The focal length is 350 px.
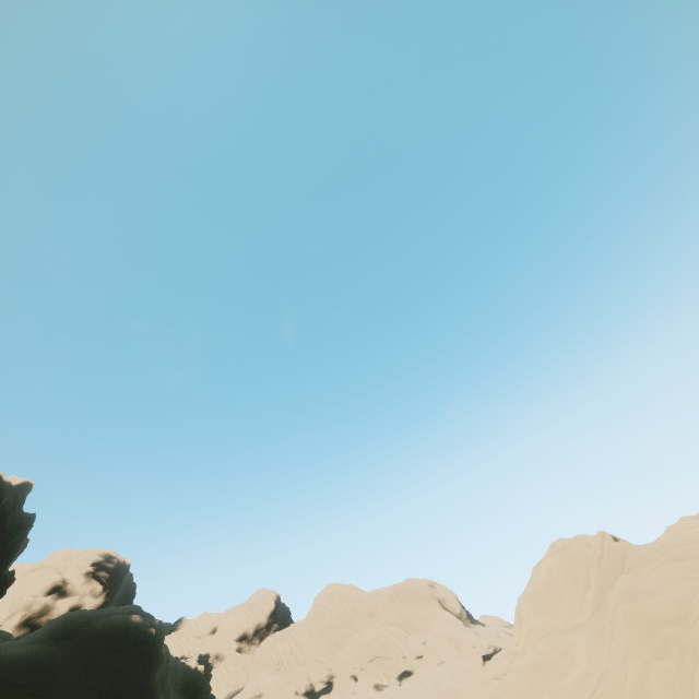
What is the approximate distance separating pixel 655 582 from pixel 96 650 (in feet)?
138

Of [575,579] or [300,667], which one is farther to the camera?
[300,667]

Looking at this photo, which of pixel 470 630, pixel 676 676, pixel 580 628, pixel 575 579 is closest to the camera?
pixel 676 676

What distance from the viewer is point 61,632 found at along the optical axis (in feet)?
109

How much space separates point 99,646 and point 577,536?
4028 cm

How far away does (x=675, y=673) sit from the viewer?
1156cm

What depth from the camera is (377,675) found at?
60.7m

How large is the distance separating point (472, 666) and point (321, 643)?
106 feet

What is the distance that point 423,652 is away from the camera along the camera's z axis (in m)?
62.1

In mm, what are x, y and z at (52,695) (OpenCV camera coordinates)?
(-22378, 26087, 26375)

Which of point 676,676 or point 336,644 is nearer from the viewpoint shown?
point 676,676

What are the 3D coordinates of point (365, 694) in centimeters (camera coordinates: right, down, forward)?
(275, 5974, 6059)

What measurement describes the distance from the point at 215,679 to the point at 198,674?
34536mm

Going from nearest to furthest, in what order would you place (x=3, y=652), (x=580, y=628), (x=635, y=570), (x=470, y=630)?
(x=635, y=570) < (x=580, y=628) < (x=3, y=652) < (x=470, y=630)

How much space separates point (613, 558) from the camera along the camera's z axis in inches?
711

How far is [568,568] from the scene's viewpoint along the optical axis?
2080 cm

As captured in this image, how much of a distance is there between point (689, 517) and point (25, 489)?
230 feet

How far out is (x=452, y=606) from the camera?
236 ft

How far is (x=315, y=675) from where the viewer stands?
215 ft

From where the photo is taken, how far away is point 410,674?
59844mm

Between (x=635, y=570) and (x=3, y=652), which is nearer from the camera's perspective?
(x=635, y=570)

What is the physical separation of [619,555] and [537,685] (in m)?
7.81

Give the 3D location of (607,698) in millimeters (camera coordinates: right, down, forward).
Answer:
(10341, 13970, 13992)
